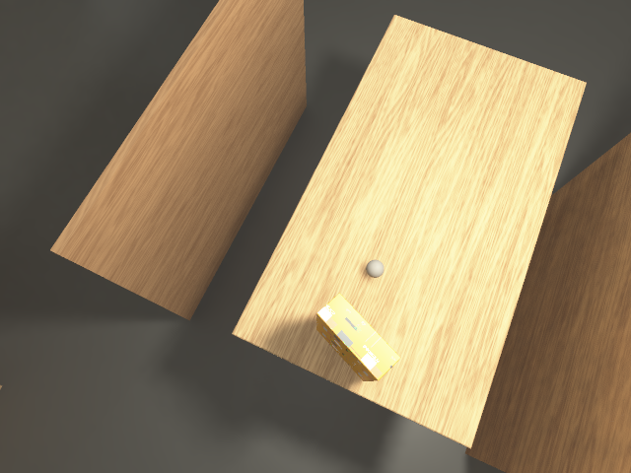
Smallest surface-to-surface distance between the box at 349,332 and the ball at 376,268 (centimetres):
11.1cm
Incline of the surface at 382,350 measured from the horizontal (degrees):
0°
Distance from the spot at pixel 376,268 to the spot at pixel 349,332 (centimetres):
25.6cm
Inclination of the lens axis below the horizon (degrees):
72°
